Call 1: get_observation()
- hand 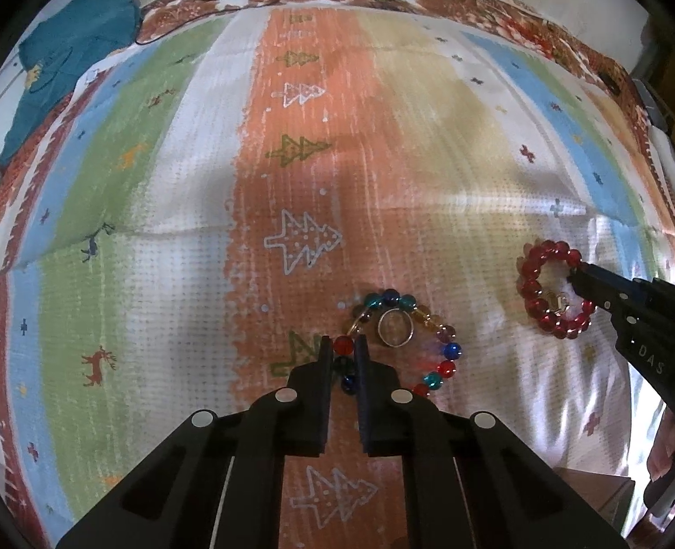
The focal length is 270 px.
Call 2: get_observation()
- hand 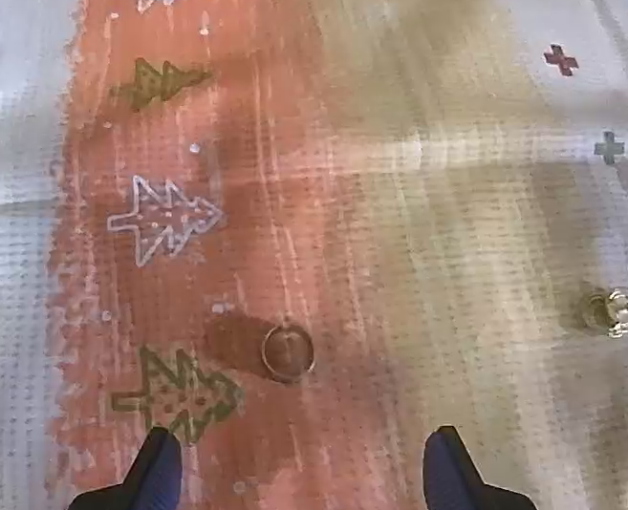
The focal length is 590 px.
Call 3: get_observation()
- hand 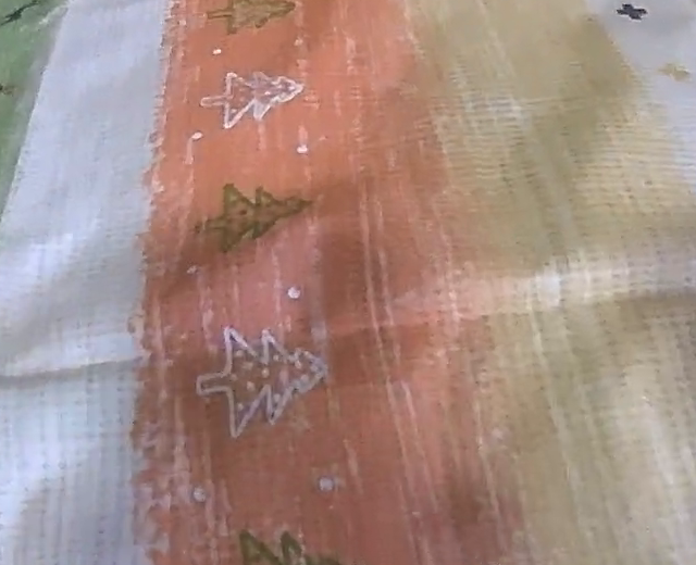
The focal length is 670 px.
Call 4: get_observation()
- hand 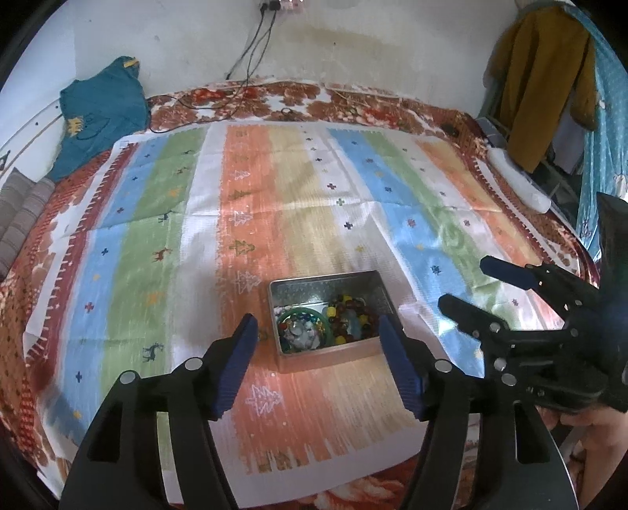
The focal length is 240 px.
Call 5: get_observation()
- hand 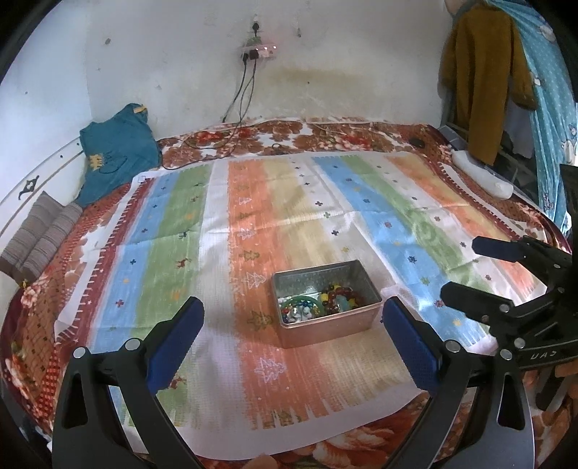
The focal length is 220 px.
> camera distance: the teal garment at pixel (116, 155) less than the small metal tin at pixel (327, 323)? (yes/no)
no
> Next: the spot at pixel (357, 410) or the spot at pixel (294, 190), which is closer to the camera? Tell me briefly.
Going with the spot at pixel (357, 410).
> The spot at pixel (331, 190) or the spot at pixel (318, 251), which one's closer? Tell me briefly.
It looks like the spot at pixel (318, 251) is nearer.
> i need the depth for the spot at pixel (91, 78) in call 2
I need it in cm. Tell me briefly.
Its depth is about 23.6 cm.
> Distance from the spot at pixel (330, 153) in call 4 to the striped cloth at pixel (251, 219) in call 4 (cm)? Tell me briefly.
31.7 cm or so.
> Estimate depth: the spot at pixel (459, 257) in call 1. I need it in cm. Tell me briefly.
About 14.4 cm from the camera.
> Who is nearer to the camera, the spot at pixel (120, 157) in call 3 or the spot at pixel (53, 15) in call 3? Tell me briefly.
The spot at pixel (120, 157) in call 3 is nearer the lens.
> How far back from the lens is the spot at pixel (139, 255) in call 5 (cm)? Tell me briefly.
Its depth is about 41.4 cm.
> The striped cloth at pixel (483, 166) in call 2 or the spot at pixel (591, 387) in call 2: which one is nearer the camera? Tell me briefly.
Pretty sure it's the spot at pixel (591, 387) in call 2.
